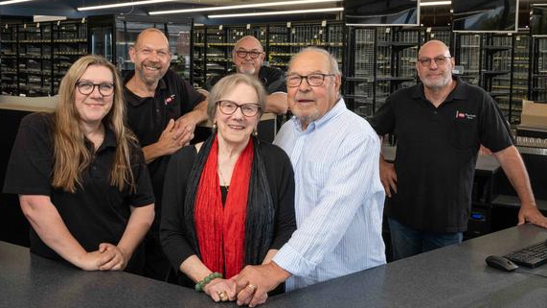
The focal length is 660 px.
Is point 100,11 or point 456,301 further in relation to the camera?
point 100,11

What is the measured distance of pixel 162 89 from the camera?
322 cm

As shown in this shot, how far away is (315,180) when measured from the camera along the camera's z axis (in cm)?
227

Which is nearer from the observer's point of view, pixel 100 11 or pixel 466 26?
pixel 466 26

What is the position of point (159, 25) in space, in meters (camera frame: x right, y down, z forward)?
(-1.55, -1.74, 8.97)

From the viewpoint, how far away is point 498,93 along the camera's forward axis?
10739mm

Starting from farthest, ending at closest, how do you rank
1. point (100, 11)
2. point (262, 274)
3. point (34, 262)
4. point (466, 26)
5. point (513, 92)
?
1. point (100, 11)
2. point (513, 92)
3. point (466, 26)
4. point (34, 262)
5. point (262, 274)

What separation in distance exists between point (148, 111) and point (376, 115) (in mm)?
1382

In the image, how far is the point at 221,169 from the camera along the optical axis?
88.4 inches

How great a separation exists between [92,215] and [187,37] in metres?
7.37

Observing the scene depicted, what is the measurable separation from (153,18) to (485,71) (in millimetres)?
5129

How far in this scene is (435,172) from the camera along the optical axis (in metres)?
3.51

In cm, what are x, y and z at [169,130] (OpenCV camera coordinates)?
(-48, -11, 307)

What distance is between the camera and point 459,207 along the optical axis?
350 centimetres

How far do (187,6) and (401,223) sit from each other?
18.4m

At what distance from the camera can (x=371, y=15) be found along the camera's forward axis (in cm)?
704

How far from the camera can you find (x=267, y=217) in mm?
2190

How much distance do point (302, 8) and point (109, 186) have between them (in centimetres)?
1924

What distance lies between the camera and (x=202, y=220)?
2187 mm

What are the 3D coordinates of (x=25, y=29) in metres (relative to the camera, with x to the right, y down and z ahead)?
(-5.50, -2.76, 14.60)

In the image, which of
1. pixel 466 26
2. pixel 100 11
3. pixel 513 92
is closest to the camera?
pixel 466 26

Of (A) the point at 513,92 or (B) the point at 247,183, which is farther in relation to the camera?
(A) the point at 513,92

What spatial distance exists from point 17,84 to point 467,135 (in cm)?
1344
